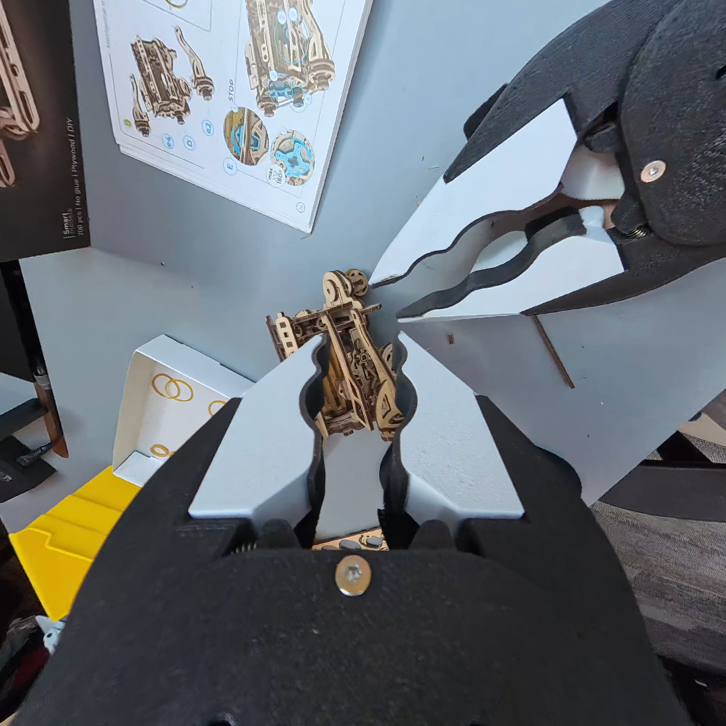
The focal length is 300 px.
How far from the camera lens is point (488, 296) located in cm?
14.4

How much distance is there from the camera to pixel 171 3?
162 millimetres

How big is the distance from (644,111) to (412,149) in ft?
0.424

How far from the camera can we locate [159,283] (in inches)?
10.13

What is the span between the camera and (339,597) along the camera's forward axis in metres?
0.048

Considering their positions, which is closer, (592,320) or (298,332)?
(298,332)

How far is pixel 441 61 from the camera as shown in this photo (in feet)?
0.558

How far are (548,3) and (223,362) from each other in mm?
319

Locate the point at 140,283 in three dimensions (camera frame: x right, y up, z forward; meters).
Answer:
(-0.190, 0.067, 0.259)

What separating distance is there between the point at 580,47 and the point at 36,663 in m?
4.791

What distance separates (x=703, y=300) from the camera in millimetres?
209

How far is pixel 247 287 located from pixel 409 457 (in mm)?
220

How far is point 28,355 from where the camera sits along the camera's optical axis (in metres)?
0.318

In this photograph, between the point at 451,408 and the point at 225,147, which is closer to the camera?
the point at 451,408

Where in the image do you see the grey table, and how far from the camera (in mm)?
[196,283], 253 mm

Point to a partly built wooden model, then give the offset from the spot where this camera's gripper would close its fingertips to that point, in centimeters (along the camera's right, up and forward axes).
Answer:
(353,377), offset (-0.5, -2.3, 3.1)

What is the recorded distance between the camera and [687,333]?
0.220 meters

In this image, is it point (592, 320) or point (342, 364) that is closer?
point (342, 364)

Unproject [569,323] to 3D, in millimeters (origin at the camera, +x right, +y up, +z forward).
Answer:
(155, 30, 228)
